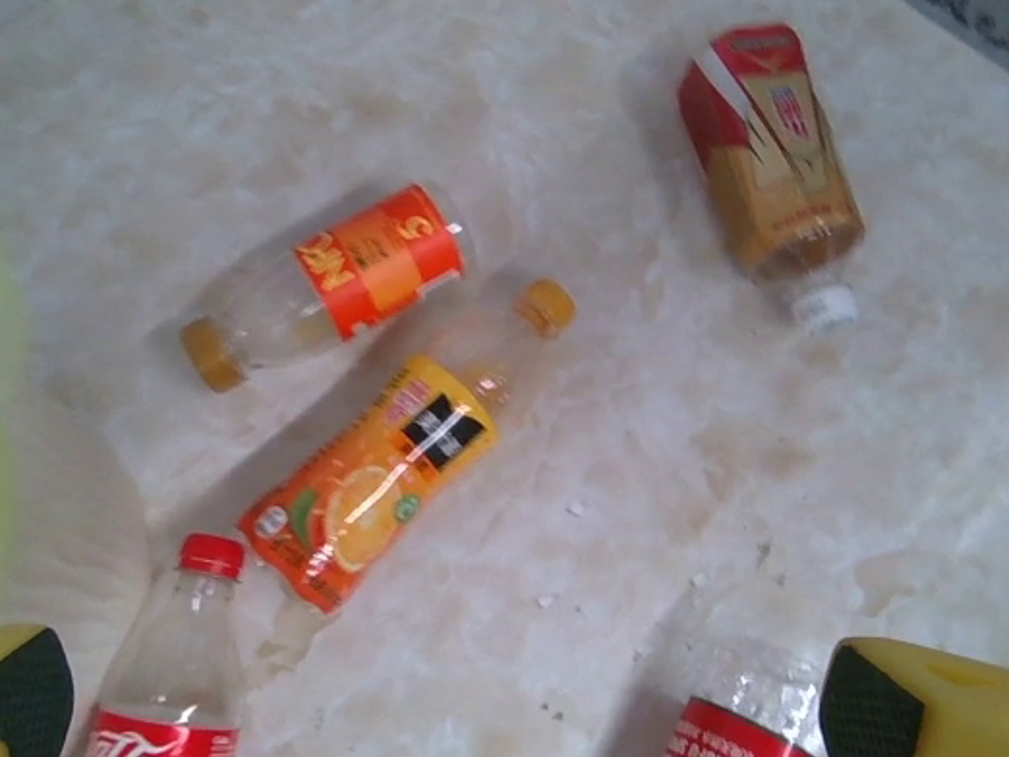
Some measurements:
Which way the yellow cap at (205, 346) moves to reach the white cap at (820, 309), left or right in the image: right.
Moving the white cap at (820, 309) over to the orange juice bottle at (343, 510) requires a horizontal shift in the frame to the left.
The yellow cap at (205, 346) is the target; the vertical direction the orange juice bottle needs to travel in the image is up.
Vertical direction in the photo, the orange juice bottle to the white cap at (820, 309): up.
